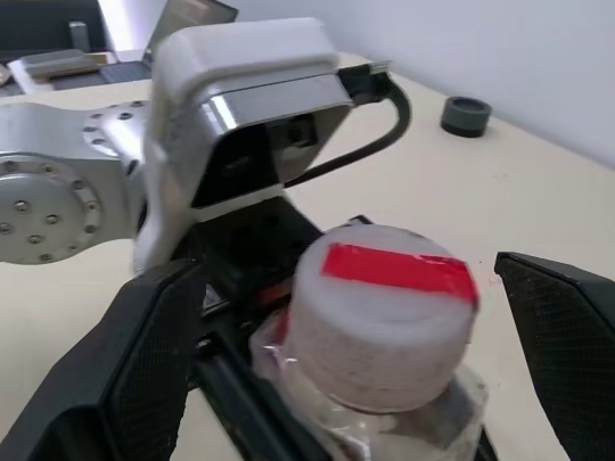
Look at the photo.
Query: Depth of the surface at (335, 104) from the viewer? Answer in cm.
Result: approx. 11.8 cm
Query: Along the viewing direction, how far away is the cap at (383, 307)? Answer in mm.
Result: approx. 93 mm
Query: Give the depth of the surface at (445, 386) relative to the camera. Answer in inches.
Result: approx. 4.1 in
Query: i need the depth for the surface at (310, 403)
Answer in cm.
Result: approx. 10.6 cm
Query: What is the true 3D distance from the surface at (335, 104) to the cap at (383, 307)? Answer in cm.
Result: approx. 5.7 cm
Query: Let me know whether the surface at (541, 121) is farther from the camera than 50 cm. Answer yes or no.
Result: yes
